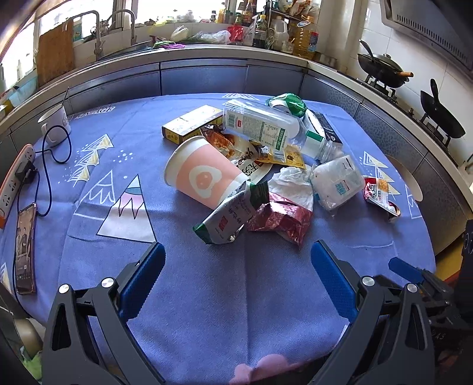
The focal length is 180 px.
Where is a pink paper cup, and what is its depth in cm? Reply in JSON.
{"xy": [197, 170], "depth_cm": 19.2}
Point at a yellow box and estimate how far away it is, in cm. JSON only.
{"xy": [186, 126], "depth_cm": 29.7}
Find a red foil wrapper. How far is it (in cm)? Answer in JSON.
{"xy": [281, 215], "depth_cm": 20.7}
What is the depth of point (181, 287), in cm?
16.8
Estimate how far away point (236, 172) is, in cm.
20.0
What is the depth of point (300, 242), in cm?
20.4
